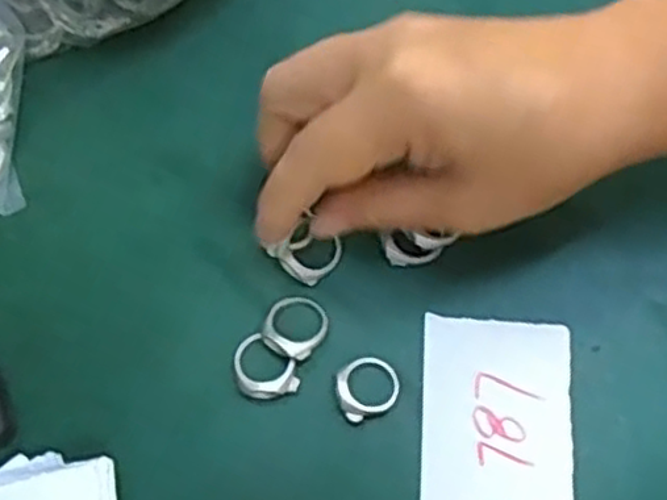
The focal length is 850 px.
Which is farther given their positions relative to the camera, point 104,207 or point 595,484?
point 104,207

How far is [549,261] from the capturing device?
314 millimetres

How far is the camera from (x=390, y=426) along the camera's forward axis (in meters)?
0.292

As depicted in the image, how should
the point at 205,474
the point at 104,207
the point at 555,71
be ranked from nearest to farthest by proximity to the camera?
the point at 555,71, the point at 205,474, the point at 104,207

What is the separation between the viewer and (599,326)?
1.001 feet

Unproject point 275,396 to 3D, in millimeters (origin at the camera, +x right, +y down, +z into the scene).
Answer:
(-20, 51, 293)

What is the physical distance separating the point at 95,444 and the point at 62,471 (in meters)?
0.014

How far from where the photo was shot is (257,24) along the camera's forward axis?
35.0cm

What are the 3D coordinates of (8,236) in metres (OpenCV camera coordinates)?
(-0.124, -0.005, 0.321)

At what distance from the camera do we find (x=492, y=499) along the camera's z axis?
0.285 m

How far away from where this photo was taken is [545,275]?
0.312 meters

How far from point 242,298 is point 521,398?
0.344 feet

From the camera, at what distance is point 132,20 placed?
1.110 ft

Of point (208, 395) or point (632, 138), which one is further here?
point (208, 395)

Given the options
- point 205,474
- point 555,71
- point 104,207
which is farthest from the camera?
point 104,207

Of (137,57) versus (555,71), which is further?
(137,57)

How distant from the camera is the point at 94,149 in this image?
1.096 feet

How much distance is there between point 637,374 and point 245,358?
0.137m

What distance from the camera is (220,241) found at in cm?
31.4

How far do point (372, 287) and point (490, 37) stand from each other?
99 mm

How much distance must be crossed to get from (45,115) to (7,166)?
2.7 centimetres

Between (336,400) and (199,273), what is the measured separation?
68 millimetres

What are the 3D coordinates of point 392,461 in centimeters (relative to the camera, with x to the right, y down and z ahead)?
(2.0, 7.2, 28.8)
